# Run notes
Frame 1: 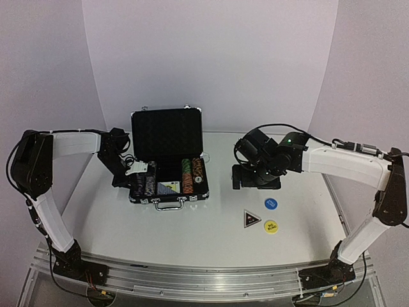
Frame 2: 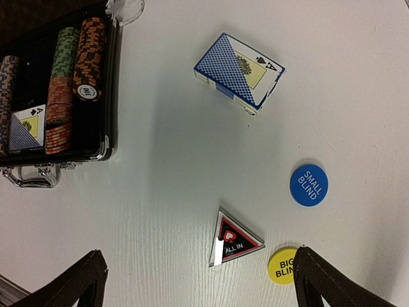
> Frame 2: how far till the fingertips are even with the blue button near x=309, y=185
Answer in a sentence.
The blue button near x=309, y=185 lies ahead of the gripper tips, along the gripper axis, by 0.133m.
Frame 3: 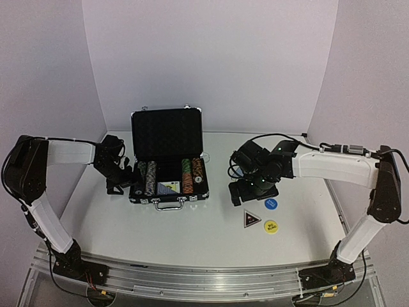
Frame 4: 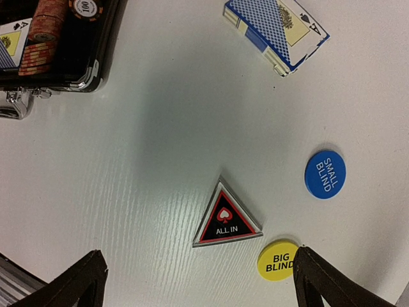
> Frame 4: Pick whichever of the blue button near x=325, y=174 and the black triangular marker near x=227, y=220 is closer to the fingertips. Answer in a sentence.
Comparing the blue button near x=325, y=174 with the black triangular marker near x=227, y=220, the fingertips are nearer to the black triangular marker.
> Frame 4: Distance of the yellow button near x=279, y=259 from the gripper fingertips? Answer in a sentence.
The gap from the gripper tips to the yellow button near x=279, y=259 is around 0.151m.
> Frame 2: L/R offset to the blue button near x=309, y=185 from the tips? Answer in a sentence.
To line the gripper up with the blue button near x=309, y=185, it needs to move 0.131m right.
